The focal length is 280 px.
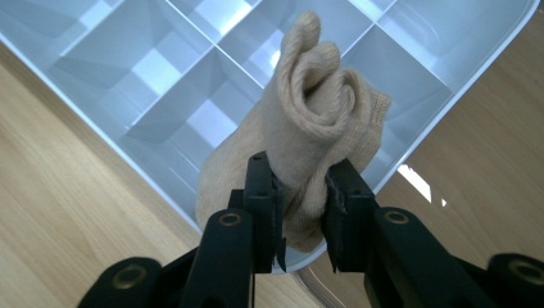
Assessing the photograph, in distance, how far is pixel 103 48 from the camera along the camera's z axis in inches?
7.26

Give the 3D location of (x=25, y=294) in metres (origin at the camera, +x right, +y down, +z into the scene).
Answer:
(-0.184, 0.105, 0.208)

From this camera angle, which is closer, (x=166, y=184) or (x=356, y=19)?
(x=166, y=184)

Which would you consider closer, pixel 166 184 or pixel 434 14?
pixel 166 184

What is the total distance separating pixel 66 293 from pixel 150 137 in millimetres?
137

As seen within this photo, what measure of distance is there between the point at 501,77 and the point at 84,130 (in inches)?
13.39

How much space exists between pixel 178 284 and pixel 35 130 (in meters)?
0.235

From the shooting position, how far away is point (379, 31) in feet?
0.573

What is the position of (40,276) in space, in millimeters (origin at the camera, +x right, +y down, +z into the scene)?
(-174, 93, 209)

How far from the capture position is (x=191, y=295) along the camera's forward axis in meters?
0.047

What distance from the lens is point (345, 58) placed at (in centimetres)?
18.3

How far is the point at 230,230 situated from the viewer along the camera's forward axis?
64 mm

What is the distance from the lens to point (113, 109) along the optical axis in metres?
0.201

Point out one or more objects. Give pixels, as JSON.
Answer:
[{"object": "rolled beige sock", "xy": [321, 122]}, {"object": "white compartment tray", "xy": [471, 67]}]

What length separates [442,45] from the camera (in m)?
0.221

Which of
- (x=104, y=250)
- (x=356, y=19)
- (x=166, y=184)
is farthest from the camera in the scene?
(x=104, y=250)

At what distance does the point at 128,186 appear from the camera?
0.217m

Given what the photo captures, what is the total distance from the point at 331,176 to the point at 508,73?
23.9 cm
